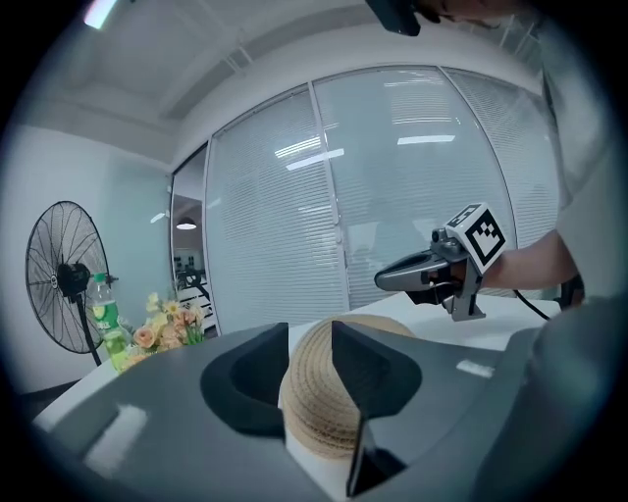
pixel 375,181 range from camera - 70.7 cm
distance camera to pixel 274,267 - 90.6 cm
farther from lens, pixel 431,203 or pixel 418,292 - pixel 431,203
depth order pixel 272,309 vs pixel 215,239 - farther - pixel 215,239
